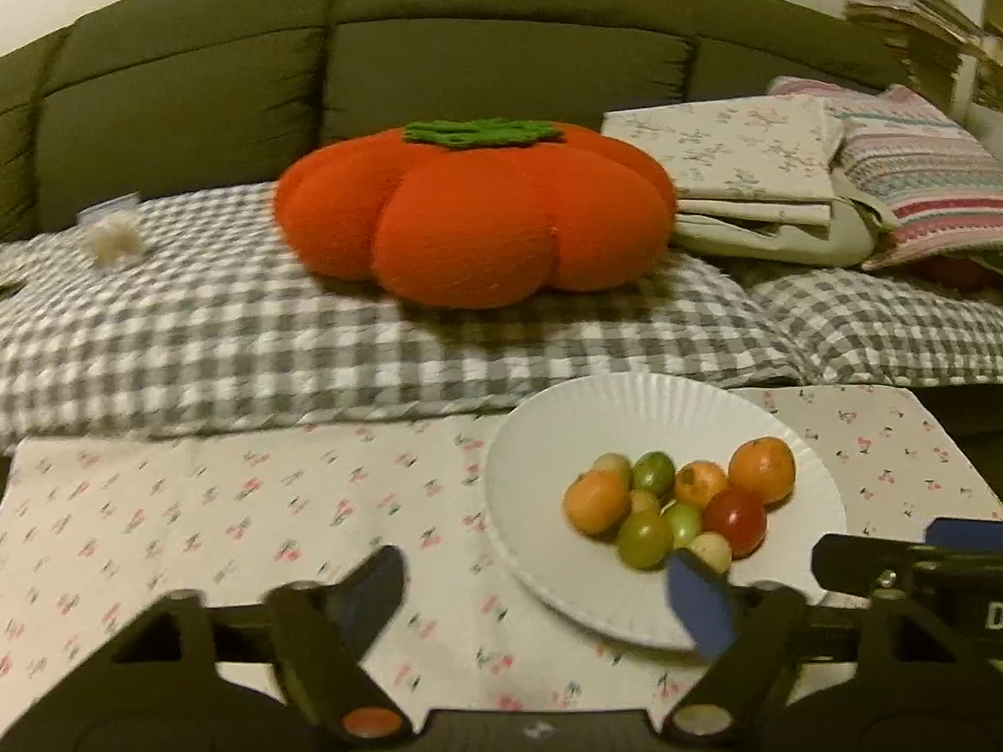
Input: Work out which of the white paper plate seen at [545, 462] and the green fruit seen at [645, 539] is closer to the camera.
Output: The green fruit.
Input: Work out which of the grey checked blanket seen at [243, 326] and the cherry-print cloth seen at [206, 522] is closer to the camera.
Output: The cherry-print cloth.
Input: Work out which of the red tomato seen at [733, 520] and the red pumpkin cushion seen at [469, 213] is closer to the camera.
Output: The red tomato.
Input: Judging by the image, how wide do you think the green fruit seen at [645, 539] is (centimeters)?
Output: Somewhere near 2.8 centimeters.
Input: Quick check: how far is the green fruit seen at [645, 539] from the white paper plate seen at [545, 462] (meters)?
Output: About 0.079 meters apart.
